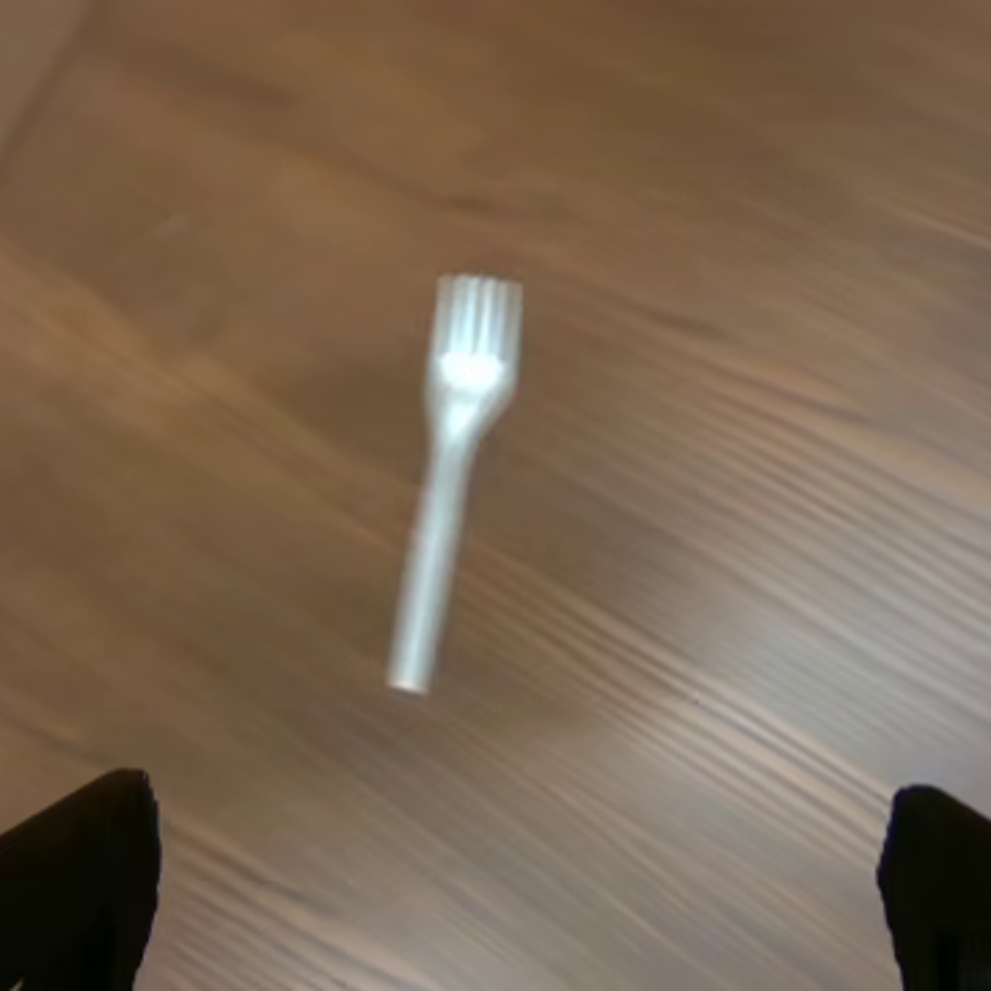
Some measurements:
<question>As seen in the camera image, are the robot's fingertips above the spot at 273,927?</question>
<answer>yes</answer>
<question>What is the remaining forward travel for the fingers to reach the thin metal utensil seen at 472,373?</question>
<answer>292 mm</answer>
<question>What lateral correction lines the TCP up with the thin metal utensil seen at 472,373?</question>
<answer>22 mm left</answer>
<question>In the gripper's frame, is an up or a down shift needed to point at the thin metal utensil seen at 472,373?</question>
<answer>down</answer>
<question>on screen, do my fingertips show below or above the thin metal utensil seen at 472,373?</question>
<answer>below</answer>
